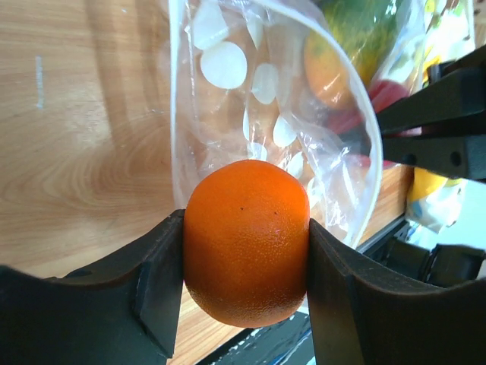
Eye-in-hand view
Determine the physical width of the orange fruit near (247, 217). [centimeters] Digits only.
5.2
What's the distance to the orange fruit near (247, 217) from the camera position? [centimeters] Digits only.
11.5
